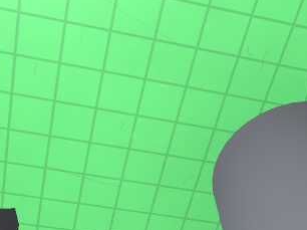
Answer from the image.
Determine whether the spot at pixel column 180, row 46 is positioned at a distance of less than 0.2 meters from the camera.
yes
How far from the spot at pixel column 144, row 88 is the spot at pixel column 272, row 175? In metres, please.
That's roughly 0.057 meters.
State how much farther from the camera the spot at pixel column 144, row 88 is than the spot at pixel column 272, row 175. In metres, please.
Depth difference is 0.021 meters.
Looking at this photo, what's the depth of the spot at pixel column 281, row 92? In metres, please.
The depth is 0.155 meters.
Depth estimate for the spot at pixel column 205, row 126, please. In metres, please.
0.162 meters.
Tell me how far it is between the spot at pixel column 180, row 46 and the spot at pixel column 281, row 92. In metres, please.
About 0.045 meters apart.
